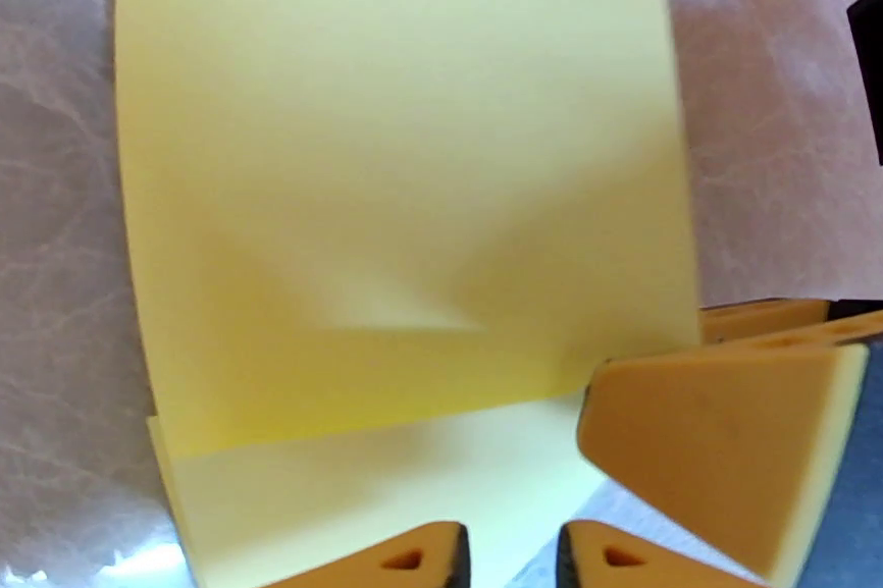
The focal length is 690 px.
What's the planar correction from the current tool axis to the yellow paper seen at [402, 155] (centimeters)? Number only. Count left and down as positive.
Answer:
(0.8, -3.7)
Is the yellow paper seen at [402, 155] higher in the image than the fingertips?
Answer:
Yes
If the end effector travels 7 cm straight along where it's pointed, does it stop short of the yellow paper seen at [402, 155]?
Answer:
No
